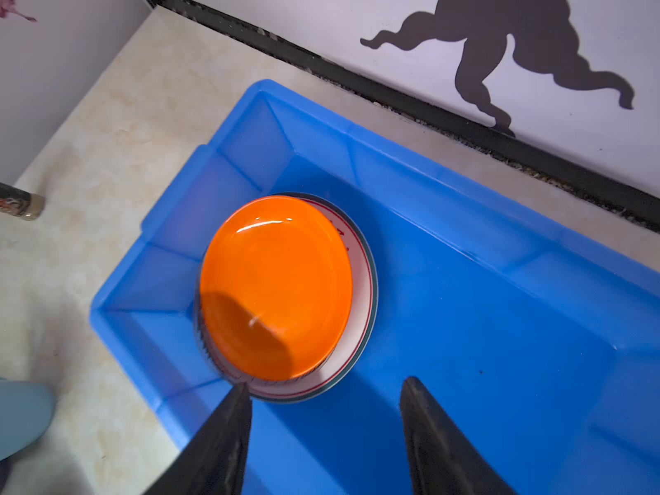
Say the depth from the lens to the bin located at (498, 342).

23.8 cm

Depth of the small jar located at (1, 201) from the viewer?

37.0 cm

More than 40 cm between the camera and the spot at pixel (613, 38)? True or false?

False

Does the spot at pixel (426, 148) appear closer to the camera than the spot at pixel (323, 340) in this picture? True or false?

False

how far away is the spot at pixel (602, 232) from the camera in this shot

24.0 cm

